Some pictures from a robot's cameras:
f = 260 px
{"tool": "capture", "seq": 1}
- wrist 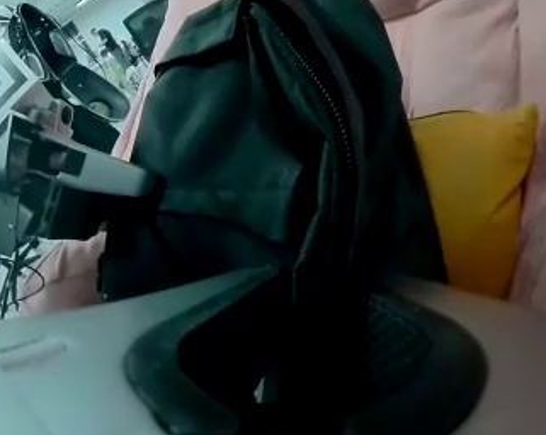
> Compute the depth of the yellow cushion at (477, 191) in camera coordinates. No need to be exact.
Approx. 6 inches
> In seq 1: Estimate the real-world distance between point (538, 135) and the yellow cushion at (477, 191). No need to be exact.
Approx. 3 inches
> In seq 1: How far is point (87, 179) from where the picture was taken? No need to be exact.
Approx. 7 inches
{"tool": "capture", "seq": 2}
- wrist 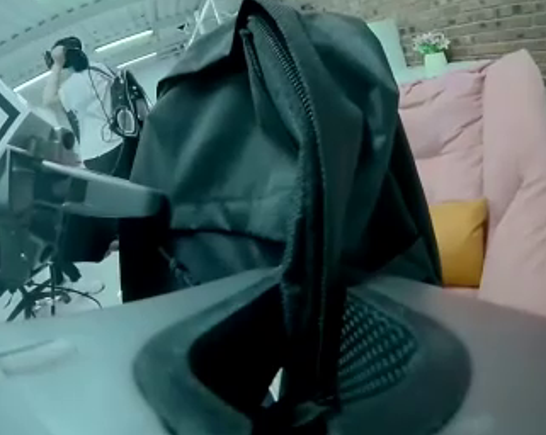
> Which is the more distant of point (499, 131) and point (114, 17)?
Point (114, 17)
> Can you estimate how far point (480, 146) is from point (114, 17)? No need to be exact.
Approx. 194 inches
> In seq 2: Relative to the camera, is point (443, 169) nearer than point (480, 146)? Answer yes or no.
No
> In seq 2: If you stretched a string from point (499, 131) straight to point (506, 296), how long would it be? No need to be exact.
Approx. 14 inches
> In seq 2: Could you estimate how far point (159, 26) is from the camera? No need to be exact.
Approx. 134 inches
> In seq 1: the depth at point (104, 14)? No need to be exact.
Approx. 120 inches
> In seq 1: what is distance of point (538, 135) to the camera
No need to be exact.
Approx. 5 inches
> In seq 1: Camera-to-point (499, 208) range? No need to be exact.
Approx. 5 inches
